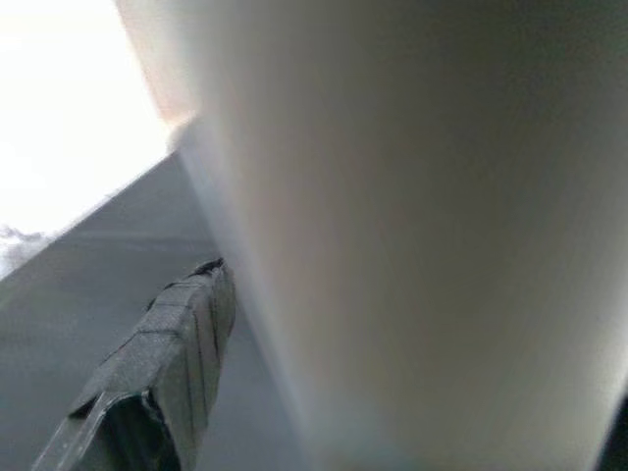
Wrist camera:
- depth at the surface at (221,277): 0.087 metres
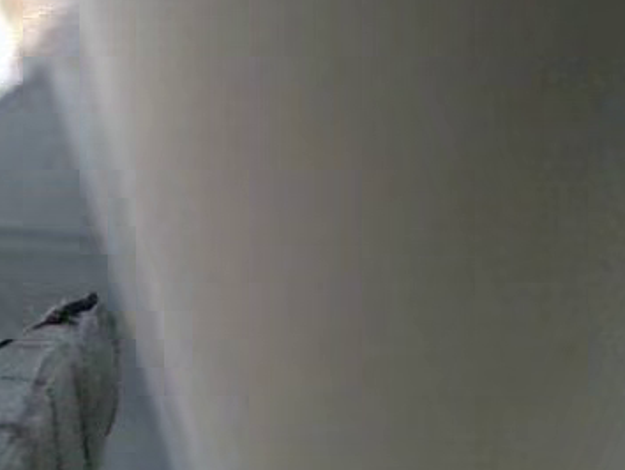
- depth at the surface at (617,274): 0.042 metres
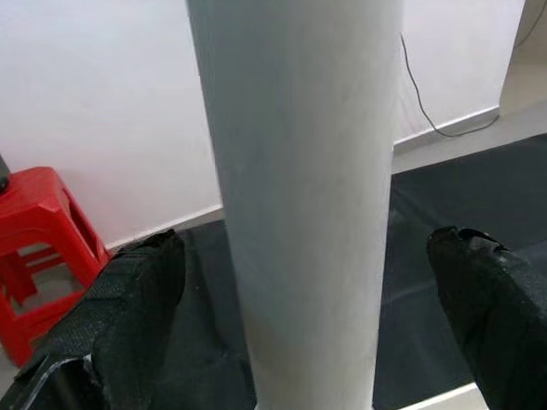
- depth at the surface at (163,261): 0.086 metres
